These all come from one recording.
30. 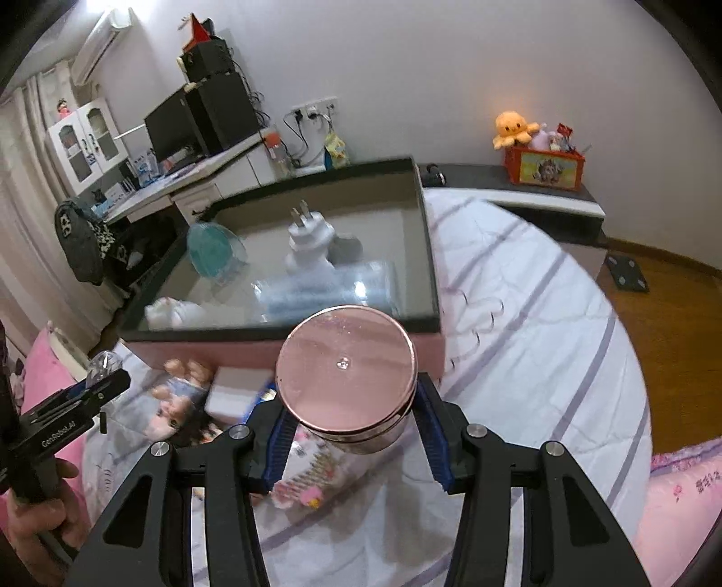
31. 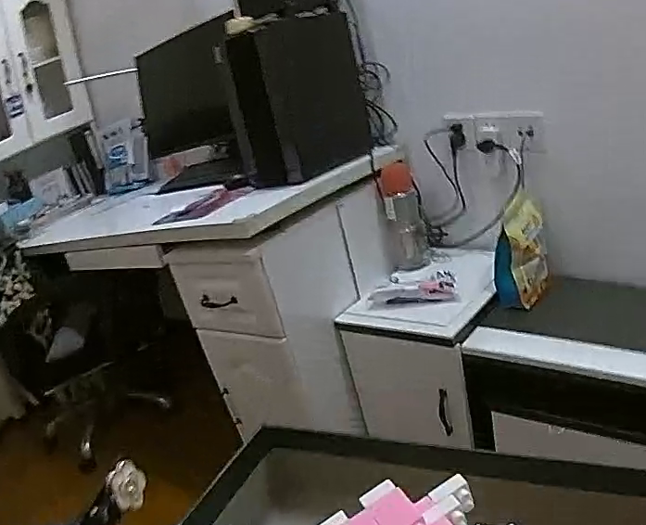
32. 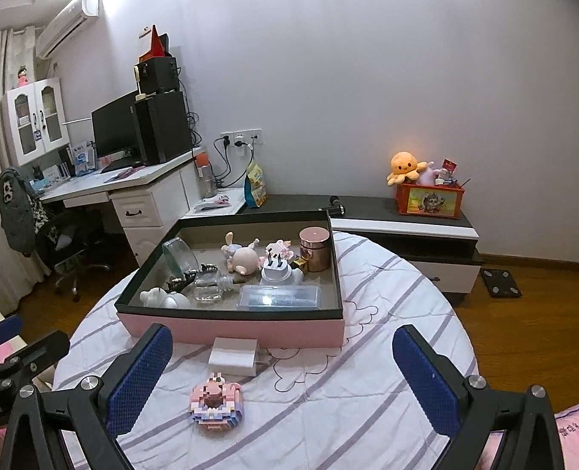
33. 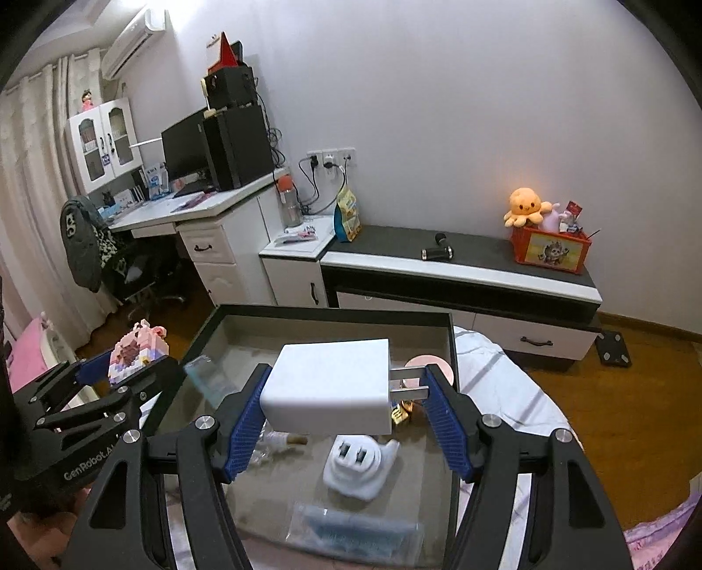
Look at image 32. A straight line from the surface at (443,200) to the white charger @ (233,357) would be 120.8 centimetres long.
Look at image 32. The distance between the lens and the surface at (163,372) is 24.6 centimetres.
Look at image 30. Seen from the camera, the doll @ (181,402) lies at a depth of 15.3 centimetres.
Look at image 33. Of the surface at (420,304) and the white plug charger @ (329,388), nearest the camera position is the white plug charger @ (329,388).
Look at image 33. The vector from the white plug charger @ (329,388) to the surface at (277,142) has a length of 140.8 centimetres.
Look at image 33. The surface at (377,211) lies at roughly 125.0 centimetres from the camera.
